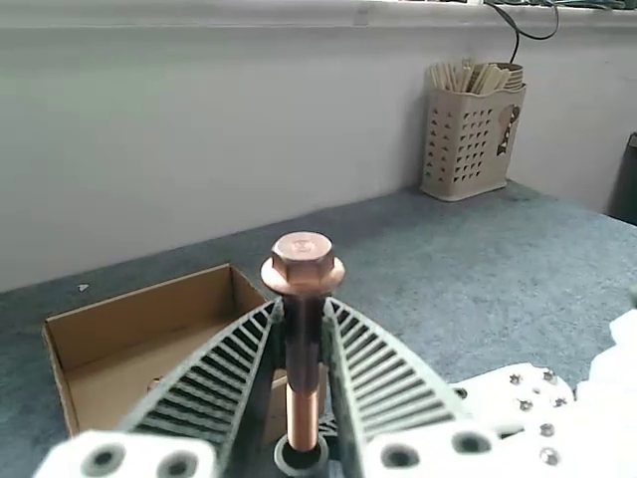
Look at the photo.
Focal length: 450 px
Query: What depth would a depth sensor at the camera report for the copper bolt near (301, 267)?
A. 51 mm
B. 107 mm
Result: B
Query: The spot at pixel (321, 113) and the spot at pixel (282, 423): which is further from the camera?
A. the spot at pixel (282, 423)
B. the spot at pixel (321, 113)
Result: B
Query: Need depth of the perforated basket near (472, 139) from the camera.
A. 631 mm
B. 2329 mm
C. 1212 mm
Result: A
